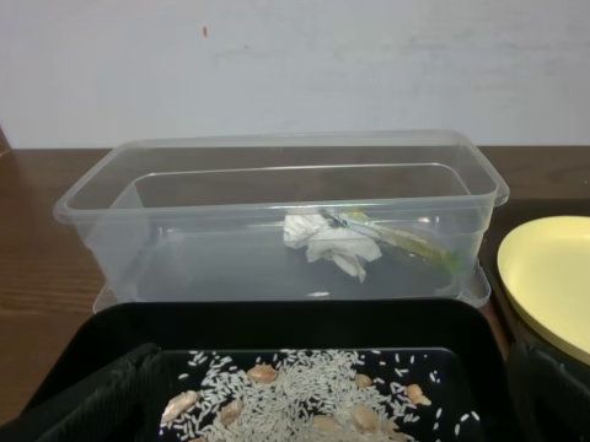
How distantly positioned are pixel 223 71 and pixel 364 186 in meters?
0.295

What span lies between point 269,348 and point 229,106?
39.8 centimetres

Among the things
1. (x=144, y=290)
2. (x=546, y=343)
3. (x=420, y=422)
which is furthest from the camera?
(x=144, y=290)

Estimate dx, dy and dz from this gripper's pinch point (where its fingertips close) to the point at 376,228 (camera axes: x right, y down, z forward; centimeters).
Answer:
(4.8, -2.9, 17.9)

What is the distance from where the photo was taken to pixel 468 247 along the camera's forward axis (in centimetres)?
28.4

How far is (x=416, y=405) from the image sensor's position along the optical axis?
9.53 inches

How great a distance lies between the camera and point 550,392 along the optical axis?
0.073m

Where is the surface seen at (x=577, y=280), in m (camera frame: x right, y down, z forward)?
(0.241, 0.051, 0.315)

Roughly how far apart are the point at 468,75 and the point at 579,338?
0.377 meters

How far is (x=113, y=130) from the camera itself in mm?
631

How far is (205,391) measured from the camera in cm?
26.7

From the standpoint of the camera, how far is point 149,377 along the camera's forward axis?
90 mm

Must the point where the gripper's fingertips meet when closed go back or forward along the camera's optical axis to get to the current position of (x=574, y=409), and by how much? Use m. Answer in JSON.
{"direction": "back", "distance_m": 0.029}

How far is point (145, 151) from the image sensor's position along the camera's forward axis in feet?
1.244

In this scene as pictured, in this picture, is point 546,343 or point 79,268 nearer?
point 546,343

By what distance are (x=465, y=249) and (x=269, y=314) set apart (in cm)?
15.0

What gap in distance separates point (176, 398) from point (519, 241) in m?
0.307

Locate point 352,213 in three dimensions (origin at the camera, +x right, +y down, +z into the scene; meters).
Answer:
(0.038, -0.005, 0.263)

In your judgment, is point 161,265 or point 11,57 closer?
point 161,265

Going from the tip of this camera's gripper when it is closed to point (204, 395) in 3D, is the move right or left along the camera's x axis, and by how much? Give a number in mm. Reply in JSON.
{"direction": "left", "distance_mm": 67}

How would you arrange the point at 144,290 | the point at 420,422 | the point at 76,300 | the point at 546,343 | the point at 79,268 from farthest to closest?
the point at 79,268 → the point at 76,300 → the point at 144,290 → the point at 546,343 → the point at 420,422

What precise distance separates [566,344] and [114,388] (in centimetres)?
29.0

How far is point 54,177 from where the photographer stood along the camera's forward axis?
573 millimetres

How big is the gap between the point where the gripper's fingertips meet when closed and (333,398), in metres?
0.177

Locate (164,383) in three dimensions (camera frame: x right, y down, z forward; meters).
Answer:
(-0.031, 0.039, 0.098)

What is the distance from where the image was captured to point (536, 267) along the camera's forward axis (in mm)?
331

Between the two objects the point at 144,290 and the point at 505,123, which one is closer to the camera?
the point at 144,290
